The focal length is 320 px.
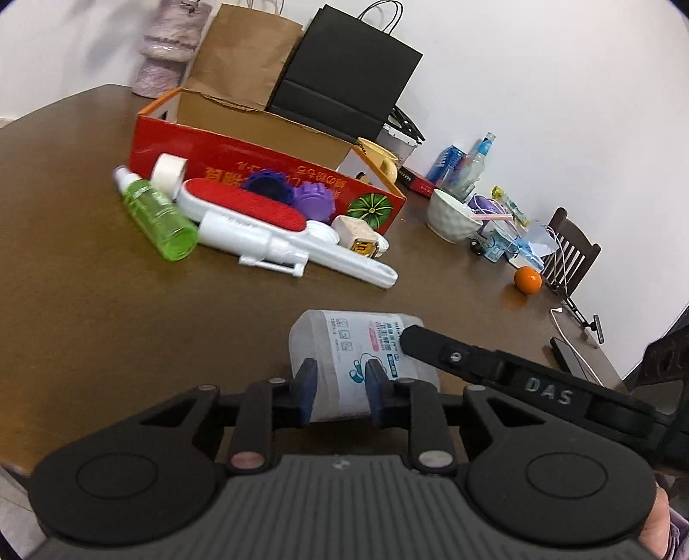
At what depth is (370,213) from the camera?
0.386 meters

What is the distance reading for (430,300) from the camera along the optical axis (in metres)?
0.364

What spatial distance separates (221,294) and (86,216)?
0.141m

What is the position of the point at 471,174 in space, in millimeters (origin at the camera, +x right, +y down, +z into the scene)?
(374, -331, 848)

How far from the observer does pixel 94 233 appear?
0.620 feet

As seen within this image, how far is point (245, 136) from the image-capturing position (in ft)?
1.552

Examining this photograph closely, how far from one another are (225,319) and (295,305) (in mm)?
60

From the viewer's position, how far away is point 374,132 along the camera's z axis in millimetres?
679

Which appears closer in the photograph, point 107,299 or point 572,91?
point 107,299

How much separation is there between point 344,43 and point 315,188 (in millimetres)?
464

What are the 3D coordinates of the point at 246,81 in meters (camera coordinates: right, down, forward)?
(-0.208, -0.445, 0.569)

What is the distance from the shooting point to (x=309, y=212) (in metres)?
0.329

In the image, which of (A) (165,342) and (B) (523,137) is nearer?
(A) (165,342)

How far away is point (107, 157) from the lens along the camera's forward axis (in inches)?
10.69

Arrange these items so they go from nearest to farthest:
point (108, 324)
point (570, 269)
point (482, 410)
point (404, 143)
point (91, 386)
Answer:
point (482, 410)
point (91, 386)
point (108, 324)
point (404, 143)
point (570, 269)

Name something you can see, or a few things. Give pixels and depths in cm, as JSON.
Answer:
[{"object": "white lint brush", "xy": [259, 207], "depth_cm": 27.3}, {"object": "brown table", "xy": [108, 323], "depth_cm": 14.9}, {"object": "tape roll", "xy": [170, 172], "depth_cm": 23.8}, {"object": "red cardboard box", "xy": [259, 160], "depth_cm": 29.4}, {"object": "white bowl", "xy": [452, 216], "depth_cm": 57.2}, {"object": "chair", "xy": [569, 250], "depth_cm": 98.7}]

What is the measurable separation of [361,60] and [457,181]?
1.428 ft

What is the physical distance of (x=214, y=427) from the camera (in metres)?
0.083
